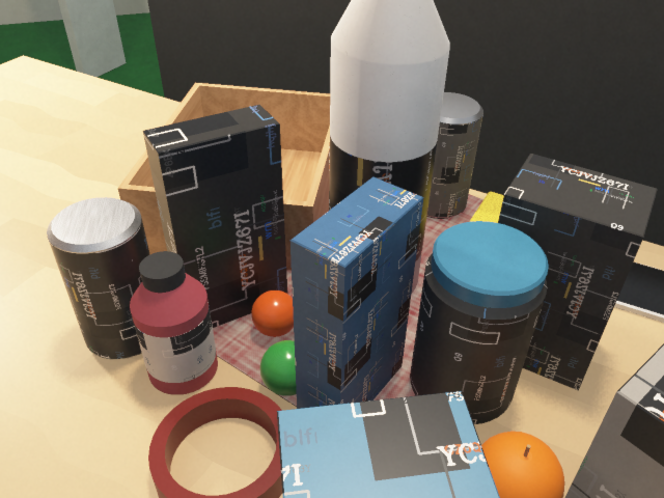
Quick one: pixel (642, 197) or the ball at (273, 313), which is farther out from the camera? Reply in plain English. The ball at (273, 313) sits farther back.
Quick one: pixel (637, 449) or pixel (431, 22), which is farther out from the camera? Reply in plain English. Pixel (431, 22) sits farther back.
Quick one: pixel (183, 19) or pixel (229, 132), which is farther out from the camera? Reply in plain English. Pixel (183, 19) sits farther back.
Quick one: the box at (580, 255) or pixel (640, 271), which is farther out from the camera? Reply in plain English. Pixel (640, 271) sits farther back.
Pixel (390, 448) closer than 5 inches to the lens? no
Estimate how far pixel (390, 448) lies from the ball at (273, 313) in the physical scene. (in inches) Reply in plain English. My estimate is 9.7 inches.
